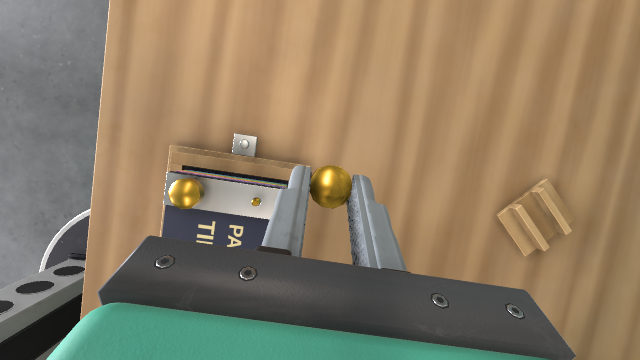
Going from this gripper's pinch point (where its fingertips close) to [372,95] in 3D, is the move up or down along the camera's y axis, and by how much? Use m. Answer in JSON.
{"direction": "up", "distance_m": 0.093}

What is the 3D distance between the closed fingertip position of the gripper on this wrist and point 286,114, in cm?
14.8

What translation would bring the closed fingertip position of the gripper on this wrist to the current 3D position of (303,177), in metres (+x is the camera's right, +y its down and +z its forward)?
(-0.015, -0.004, -0.020)

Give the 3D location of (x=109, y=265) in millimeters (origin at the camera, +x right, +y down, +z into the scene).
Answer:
(-224, 91, 291)

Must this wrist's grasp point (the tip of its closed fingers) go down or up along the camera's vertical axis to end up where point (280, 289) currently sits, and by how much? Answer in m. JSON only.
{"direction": "down", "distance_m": 0.024}

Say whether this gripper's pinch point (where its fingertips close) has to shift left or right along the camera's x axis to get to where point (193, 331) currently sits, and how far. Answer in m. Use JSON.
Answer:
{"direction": "left", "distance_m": 0.031}

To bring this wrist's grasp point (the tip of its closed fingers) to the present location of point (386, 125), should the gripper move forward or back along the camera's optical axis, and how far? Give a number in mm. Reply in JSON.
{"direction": "forward", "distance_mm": 129}

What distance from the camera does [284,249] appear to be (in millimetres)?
92

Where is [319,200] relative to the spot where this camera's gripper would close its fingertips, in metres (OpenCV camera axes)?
(-0.006, 0.009, -0.011)

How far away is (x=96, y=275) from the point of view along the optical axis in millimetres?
291

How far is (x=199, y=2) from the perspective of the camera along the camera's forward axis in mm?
274

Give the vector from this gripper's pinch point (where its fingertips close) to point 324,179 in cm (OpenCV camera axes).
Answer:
(-0.3, -0.3, -1.3)

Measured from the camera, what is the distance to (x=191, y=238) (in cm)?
24.0

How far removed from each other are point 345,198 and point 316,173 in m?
0.022

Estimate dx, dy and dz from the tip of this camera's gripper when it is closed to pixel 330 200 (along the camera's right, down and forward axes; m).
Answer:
(0.000, 0.009, -0.012)

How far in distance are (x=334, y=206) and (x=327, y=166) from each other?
0.023 m

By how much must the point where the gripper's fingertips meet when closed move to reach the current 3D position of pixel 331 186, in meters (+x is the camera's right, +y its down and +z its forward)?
(0.001, 0.001, -0.013)

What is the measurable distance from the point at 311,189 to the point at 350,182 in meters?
0.022

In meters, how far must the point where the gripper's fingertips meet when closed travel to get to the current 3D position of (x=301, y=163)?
0.132

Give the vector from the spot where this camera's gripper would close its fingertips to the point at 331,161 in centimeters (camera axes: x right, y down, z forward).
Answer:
(0.7, -2.3, 12.9)
